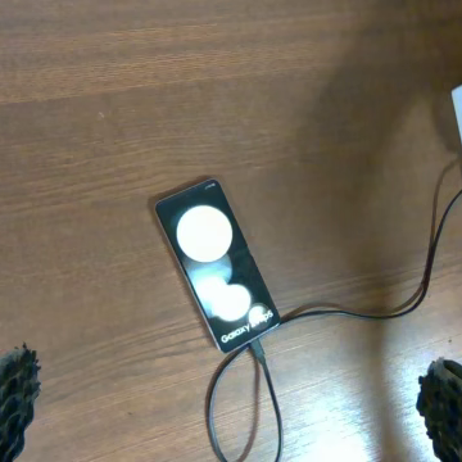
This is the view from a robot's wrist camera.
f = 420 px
**Question:** How far off is the black phone from whoever took this picture? Roughly is fine.
**Answer:** Looks like 16 in.

**Question:** Does the black phone lie left or right of the jaws?
**Answer:** Left!

